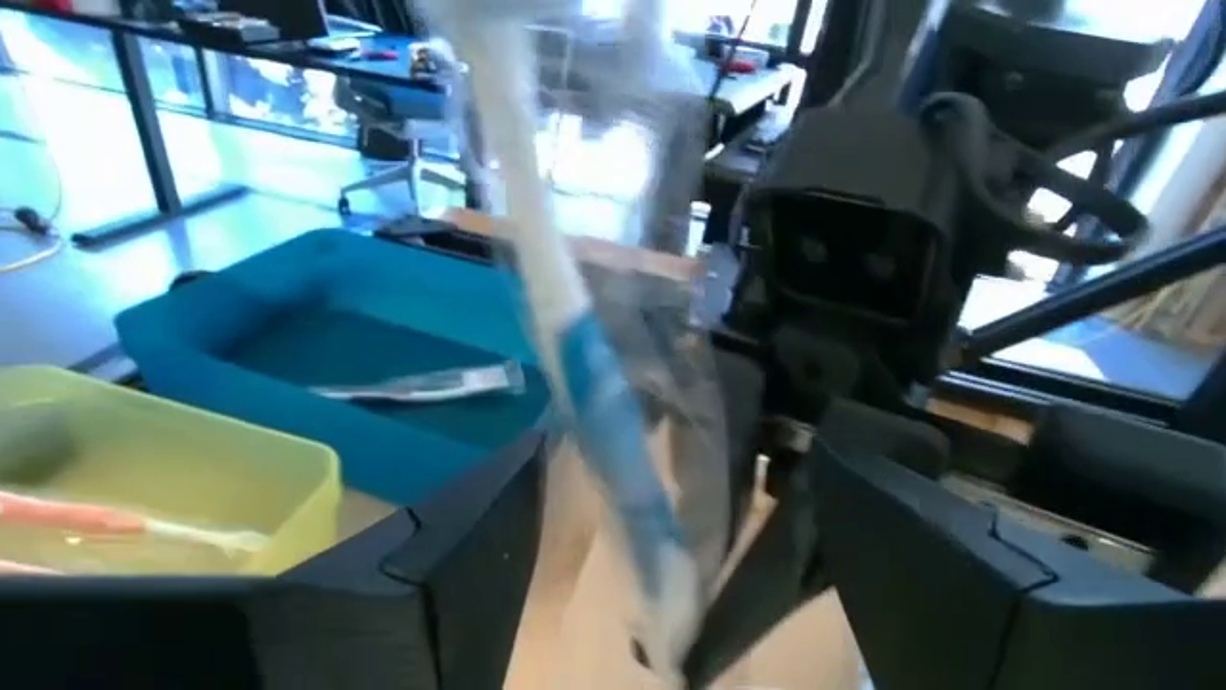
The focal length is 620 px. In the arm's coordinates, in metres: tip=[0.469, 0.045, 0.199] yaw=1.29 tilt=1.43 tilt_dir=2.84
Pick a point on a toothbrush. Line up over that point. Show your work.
Toothbrush: at (31, 510)
Going straight down, the gripper lands at: (652, 549)
Gap right in the picture ≈ -0.237 m
Gap up in the picture ≈ 0.108 m
Picture right, in the arm's axes = (cos(yaw), sin(yaw)) = (cos(1.29), sin(1.29)) = (0.277, 0.961)
Picture up, in the arm's axes = (-sin(yaw), cos(yaw)) = (-0.961, 0.277)
Move = gap right × picture right + gap up × picture up = -0.237 × (0.277, 0.961) + 0.108 × (-0.961, 0.277) = (-0.169, -0.198) m
New position = tip + move = (0.469, 0.045) + (-0.169, -0.198) = (0.300, -0.153) m
Length of the move = √((-0.169)² + (-0.198)²) = 0.260 m
Lined up already (within 0.02 m)? 0.260 ≥ 0.02, so no
